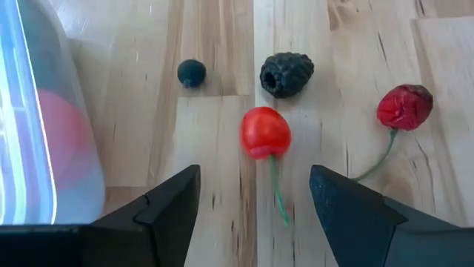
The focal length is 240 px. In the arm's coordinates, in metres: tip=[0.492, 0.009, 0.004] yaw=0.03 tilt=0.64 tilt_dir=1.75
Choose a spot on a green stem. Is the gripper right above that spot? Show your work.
Green stem: pixel (274, 173)
Where the gripper would land: (261, 180)
Error right in the picture ≈ 0.006 m
Error up in the picture ≈ 0.004 m
Picture right, in the arm's axes = (cos(yaw), sin(yaw)) = (cos(0.03), sin(0.03)) = (1.000, 0.030)
Picture up, in the arm's axes = (-sin(yaw), cos(yaw)) = (-0.030, 1.000)
Move = error right × picture right + error up × picture up = 0.006 × (1.000, 0.030) + 0.004 × (-0.030, 1.000) = (0.006, 0.004) m
Goal = tip + move = (0.492, 0.009) + (0.006, 0.004) = (0.498, 0.013) m
Distance to move = √(0.006² + 0.004²) = 0.007 m
Lined up (within 0.02 m)? 0.007 < 0.02, so yes
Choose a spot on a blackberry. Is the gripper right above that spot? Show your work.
Blackberry: pixel (289, 67)
Where the gripper would land: (261, 180)
Error right in the picture ≈ 0.015 m
Error up in the picture ≈ 0.051 m
Picture right, in the arm's axes = (cos(yaw), sin(yaw)) = (cos(0.03), sin(0.03)) = (1.000, 0.030)
Picture up, in the arm's axes = (-sin(yaw), cos(yaw)) = (-0.030, 1.000)
Move = error right × picture right + error up × picture up = 0.015 × (1.000, 0.030) + 0.051 × (-0.030, 1.000) = (0.013, 0.051) m
Goal = tip + move = (0.492, 0.009) + (0.013, 0.051) = (0.505, 0.060) m
Distance to move = √(0.013² + 0.051²) = 0.053 m
Lined up (within 0.02 m)? 0.053 ≥ 0.02, so no
